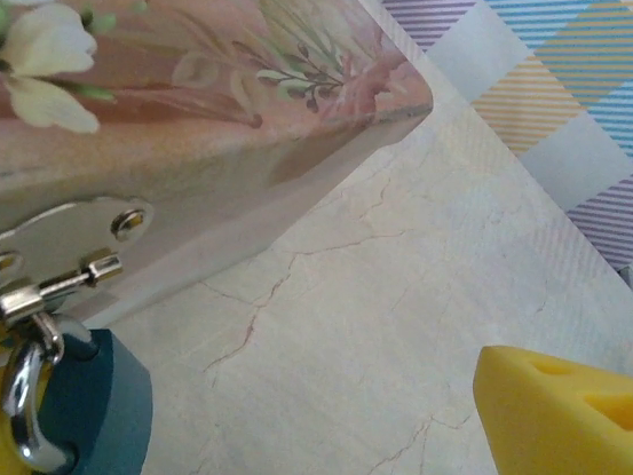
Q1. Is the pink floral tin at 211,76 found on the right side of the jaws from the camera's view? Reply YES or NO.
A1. NO

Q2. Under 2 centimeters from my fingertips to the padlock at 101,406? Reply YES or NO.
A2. NO

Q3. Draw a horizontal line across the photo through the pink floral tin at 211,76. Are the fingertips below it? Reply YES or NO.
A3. YES

